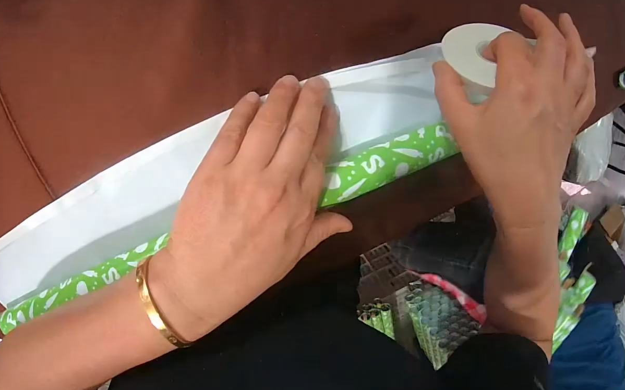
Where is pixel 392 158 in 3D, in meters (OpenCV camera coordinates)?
(0.057, -0.027, 0.225)

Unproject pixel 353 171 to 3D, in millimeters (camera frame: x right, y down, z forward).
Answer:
(28, -17, 221)

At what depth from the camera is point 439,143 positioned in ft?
0.755

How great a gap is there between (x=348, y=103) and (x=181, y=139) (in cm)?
11.9

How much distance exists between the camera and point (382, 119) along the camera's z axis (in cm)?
23.6

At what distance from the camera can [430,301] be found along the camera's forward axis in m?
0.850

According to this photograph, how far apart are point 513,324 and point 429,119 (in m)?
0.203

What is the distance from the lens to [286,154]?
175 mm

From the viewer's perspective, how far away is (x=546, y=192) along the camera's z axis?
157mm

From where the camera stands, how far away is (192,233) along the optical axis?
0.522ft

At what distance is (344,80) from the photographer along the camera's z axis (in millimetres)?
214

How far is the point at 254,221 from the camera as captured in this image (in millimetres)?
164

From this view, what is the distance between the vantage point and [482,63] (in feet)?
0.622

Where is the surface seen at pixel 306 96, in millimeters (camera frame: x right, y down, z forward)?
(-3, -62, 194)
